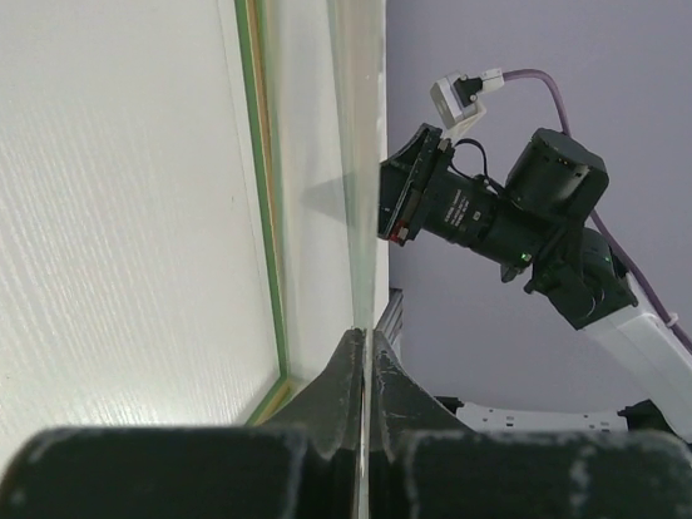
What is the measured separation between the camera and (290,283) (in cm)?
40.7

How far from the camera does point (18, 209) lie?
19.2 cm

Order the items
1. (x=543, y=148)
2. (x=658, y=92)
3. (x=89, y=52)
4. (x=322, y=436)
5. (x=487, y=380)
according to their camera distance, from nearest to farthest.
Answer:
(x=322, y=436)
(x=89, y=52)
(x=543, y=148)
(x=658, y=92)
(x=487, y=380)

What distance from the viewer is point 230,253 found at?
1.091 ft

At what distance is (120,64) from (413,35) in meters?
0.555

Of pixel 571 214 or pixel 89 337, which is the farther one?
pixel 571 214

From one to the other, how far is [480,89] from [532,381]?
654 millimetres

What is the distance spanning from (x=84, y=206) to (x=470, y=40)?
2.006ft

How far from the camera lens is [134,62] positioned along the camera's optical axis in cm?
24.1

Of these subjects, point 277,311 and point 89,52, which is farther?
point 277,311

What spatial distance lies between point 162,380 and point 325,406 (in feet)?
0.720

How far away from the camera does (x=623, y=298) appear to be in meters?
0.403

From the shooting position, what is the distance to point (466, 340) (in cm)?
89.4

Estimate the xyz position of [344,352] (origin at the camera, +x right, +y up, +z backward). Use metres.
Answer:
(0.000, -0.023, -0.119)

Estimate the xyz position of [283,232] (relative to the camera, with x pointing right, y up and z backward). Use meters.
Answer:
(-0.048, 0.021, -0.387)

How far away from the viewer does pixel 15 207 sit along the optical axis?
0.191m

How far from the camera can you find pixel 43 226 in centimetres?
20.2
